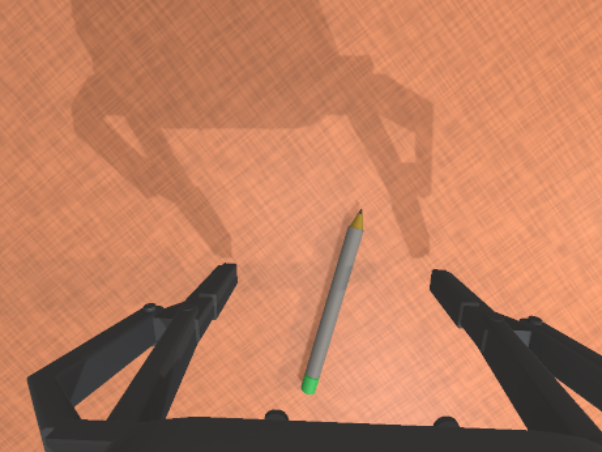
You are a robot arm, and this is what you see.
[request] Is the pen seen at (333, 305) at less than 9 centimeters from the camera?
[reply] no
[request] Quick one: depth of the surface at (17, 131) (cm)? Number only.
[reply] 18.8
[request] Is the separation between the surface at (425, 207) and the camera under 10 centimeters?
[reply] no
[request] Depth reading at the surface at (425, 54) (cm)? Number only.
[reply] 17.8
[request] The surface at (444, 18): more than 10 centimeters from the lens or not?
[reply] yes
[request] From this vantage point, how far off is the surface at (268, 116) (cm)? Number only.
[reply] 18.4
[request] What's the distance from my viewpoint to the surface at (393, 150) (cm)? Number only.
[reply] 18.4
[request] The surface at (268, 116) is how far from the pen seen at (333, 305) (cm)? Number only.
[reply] 11.4
